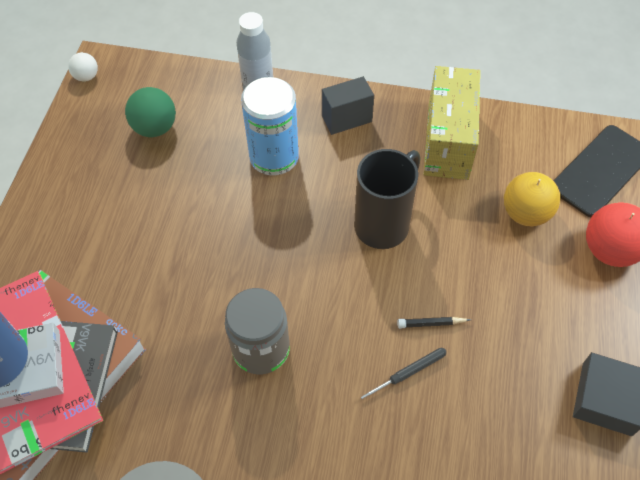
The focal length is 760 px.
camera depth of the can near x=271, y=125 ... 0.914m
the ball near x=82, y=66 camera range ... 1.063m
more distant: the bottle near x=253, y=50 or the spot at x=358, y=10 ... The spot at x=358, y=10
